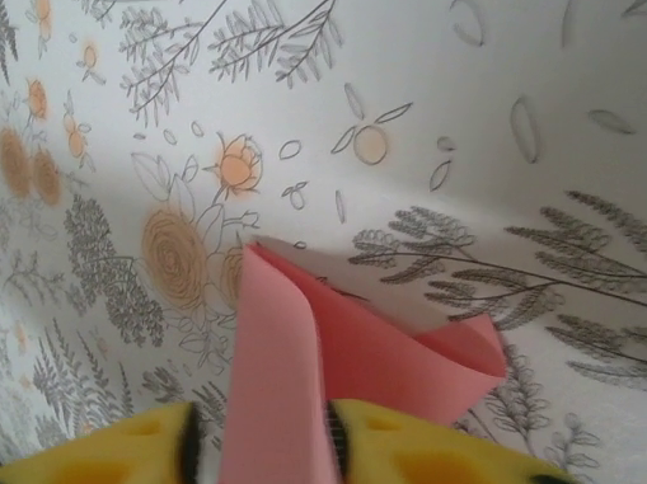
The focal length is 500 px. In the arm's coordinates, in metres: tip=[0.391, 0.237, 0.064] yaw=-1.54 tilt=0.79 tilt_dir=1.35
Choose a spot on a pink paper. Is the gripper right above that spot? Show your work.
Pink paper: pixel (312, 348)
Going straight down, the gripper lands at: (389, 339)
Offset right in the image ≈ -0.021 m
Offset up in the image ≈ -0.008 m
Image right, in the arm's axes = (cos(yaw), sin(yaw)) = (cos(-1.54), sin(-1.54)) = (0.031, -1.000)
Image up, in the arm's axes = (-sin(yaw), cos(yaw)) = (1.000, 0.031)
Move = offset right × image right + offset up × image up = -0.021 × (0.031, -1.000) + (-0.008) × (1.000, 0.031) = (-0.009, 0.021) m
Goal = tip + move = (0.391, 0.237) + (-0.009, 0.021) = (0.382, 0.258) m
Distance to move = √((-0.009)² + 0.021²) = 0.023 m
Lined up (within 0.02 m)? 0.023 ≥ 0.02, so no
